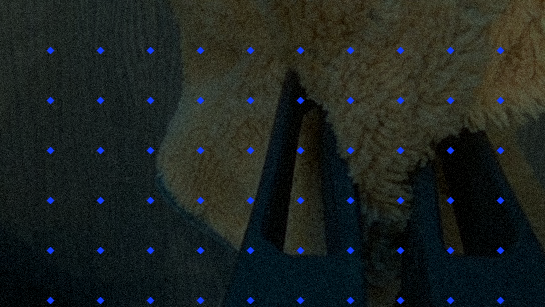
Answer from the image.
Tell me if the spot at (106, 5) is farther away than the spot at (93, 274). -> No.
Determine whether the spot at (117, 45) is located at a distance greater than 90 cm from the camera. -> No.
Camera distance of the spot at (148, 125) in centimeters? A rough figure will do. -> Approximately 46 cm.
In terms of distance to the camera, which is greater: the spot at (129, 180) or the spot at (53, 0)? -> The spot at (129, 180).
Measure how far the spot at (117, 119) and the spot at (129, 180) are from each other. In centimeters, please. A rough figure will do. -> Approximately 5 cm.
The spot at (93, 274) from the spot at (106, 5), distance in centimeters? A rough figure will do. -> Approximately 23 cm.
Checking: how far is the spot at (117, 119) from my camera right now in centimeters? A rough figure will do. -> Approximately 46 cm.
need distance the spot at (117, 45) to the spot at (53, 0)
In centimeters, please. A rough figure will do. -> Approximately 5 cm.
